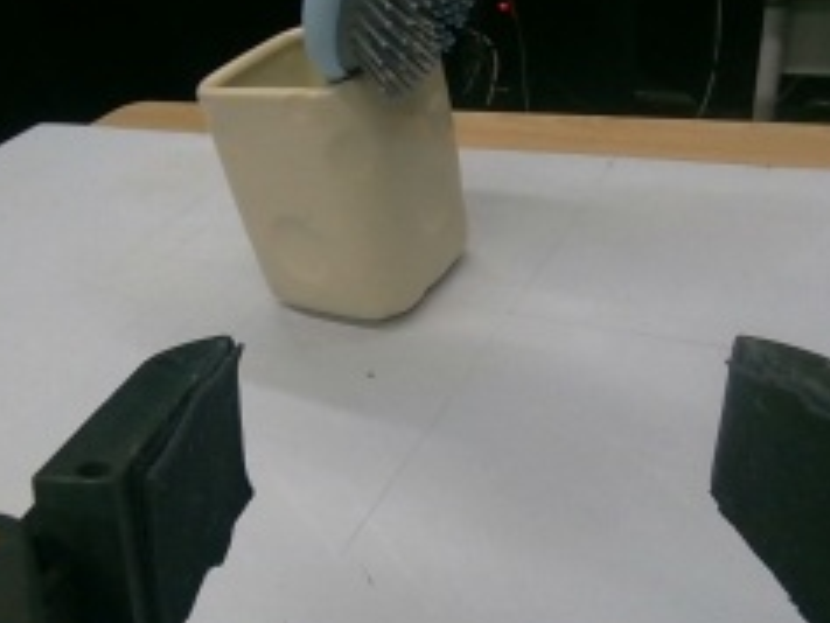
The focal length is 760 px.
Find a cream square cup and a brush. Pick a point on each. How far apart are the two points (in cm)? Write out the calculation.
Cream square cup: at (341, 162), depth ≈ 28.3 cm
Brush: at (386, 5), depth ≈ 23.3 cm
Gap across the image ≈ 4.0 cm
Depth gap = 28.3 - 23.3 = 5.0 cm
Total distance = √(gap across the image² + depth gap²) = √(4.0² + 5.0²) = 6.4 cm
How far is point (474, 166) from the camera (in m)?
0.44
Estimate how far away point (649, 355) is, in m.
0.29
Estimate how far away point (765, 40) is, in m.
1.40
